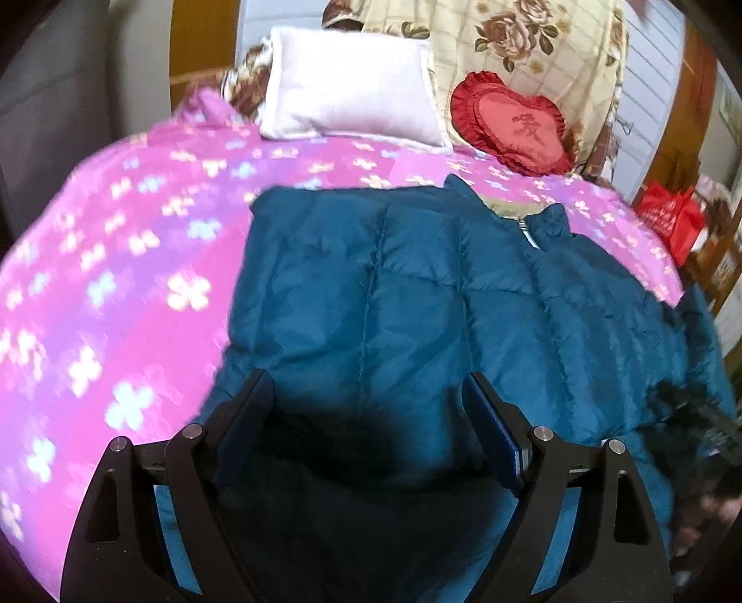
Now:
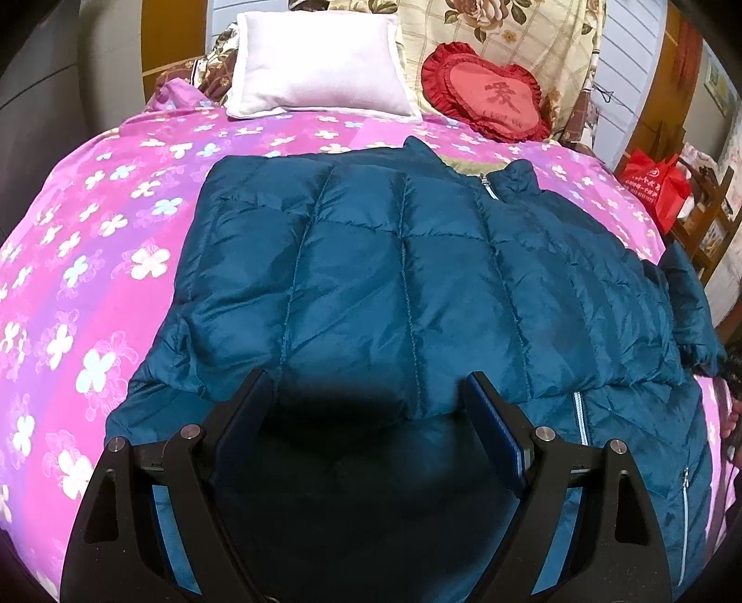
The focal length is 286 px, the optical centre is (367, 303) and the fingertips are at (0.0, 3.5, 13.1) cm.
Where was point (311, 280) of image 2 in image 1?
[381, 336]
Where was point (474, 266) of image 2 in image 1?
[528, 324]
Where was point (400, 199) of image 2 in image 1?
[457, 249]
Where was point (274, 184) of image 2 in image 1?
[338, 228]
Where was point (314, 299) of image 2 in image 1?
[386, 359]
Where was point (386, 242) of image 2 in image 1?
[448, 297]
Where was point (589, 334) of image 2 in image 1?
[620, 385]
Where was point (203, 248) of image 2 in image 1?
[265, 294]
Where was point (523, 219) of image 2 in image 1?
[565, 271]
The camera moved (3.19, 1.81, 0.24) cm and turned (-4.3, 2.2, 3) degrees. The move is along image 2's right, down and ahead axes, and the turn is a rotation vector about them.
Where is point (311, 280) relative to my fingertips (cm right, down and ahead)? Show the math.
Match in image 1: (381, 336)
Lens distortion: small
Without the rotation = (381, 336) rotated by (4.3, -2.2, -3) degrees = (371, 314)
Disparity in x = 371 - 311 = 60 px
Pixels from centre = 371 - 367 = 4 px
Depth = (focal length × move right - pixels from centre × move ahead) / disparity = (286 × 3.19 - 4 × 0.24) / 60 = (912.34 - 0.96) / 60 = 911.38 / 60 = 15.2 cm
Right of the camera = (x - centre x) × depth / focal length = (311 - 367) × 15.2 / 286 = -3.0 cm
Down from the camera = (y - centre y) × depth / focal length = (280 - 303) × 15.2 / 286 = -1.2 cm
From the fingertips = (right, down, depth) - fingertips = (-3.0, -1.2, 15.2) - (0.0, 3.5, 13.1) = (-3.0, -4.7, 2.1) cm
Between the fingers? no
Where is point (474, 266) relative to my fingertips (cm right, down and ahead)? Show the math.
Match in image 1: (528, 324)
Lens distortion: too large to triangulate
Depth ≈ 16.4 cm
Right of the camera ≈ 6.5 cm
Down from the camera ≈ -2.2 cm
From the fingertips = (right, down, depth) - fingertips = (6.5, -2.2, 16.4) - (0.0, 3.5, 13.1) = (6.5, -5.7, 3.3) cm
Between the fingers? no
